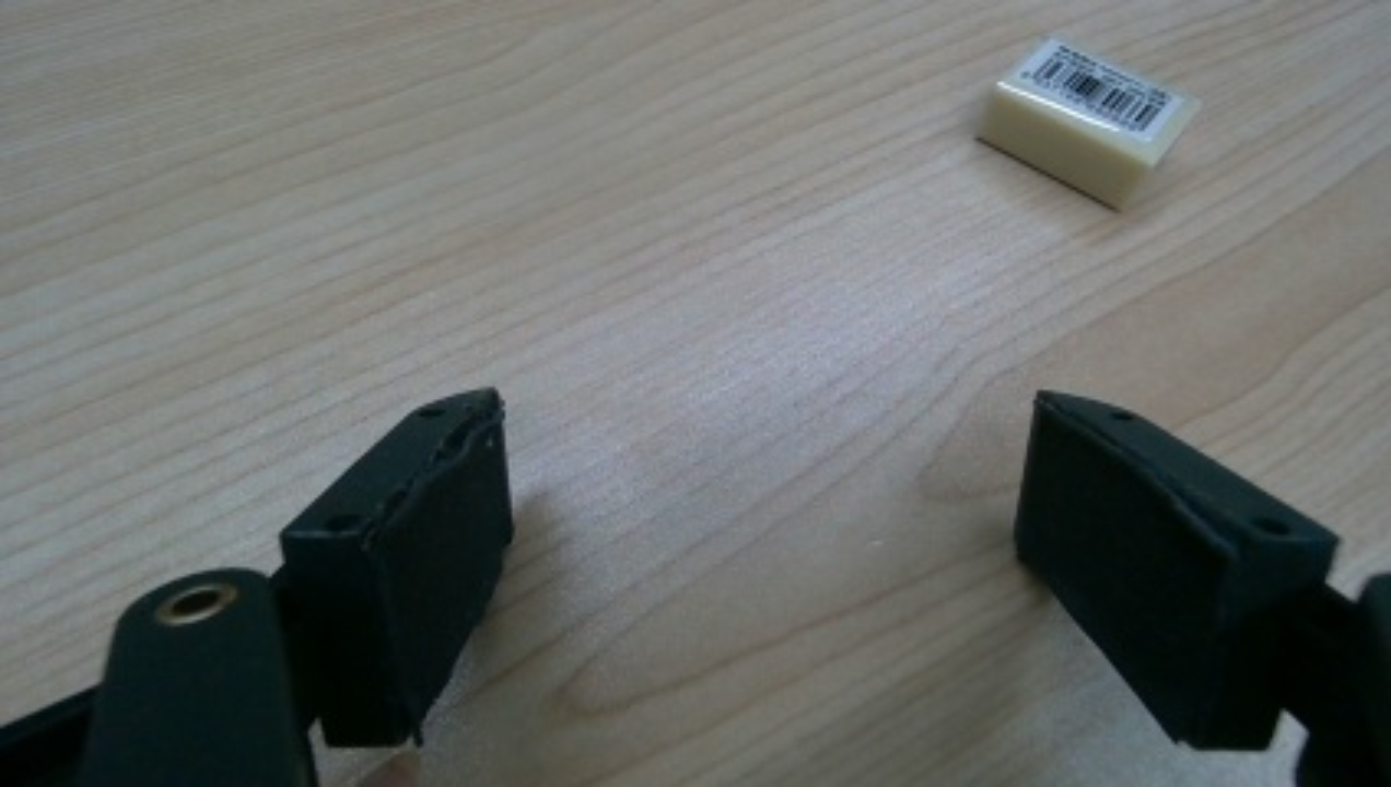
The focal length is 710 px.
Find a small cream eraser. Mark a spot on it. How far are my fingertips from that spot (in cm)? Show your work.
Where the fingertips would meet: at (756, 441), depth ≈ 11.4 cm
Small cream eraser: at (1084, 119), depth ≈ 12.9 cm
Forward = object depth − fingertip depth = 12.9 − 11.4 = 1.5 cm
Right of the fingertips ≈ 6.1 cm
Down from the fingertips ≈ -5.8 cm
Distance = √(forward² + right² + down²) = √(1.5² + 6.1² + (-5.8)²) = 8.5 cm
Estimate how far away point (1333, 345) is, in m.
0.121
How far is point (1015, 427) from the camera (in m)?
0.114
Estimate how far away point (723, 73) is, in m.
0.154
